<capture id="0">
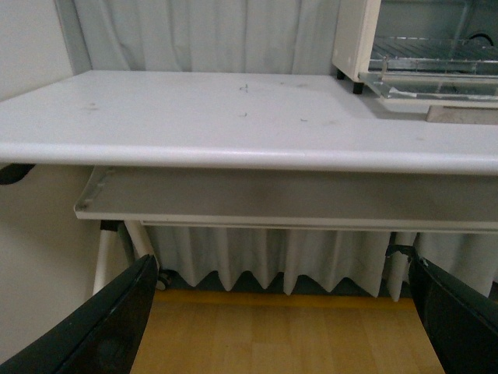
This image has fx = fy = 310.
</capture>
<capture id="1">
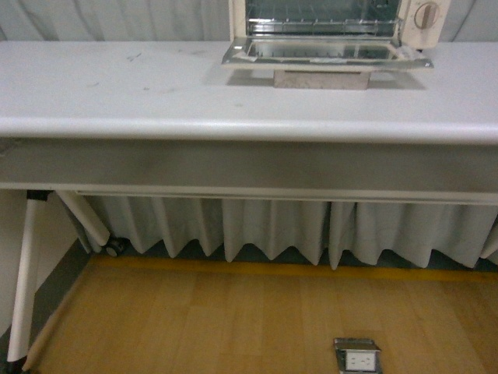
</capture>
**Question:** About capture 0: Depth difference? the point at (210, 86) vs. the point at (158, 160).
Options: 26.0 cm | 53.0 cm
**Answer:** 26.0 cm

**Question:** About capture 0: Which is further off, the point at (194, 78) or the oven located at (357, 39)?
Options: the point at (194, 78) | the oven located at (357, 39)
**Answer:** the point at (194, 78)

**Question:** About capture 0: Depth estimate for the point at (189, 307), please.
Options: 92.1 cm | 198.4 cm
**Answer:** 92.1 cm

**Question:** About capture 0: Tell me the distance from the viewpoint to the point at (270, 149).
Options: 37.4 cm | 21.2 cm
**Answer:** 37.4 cm

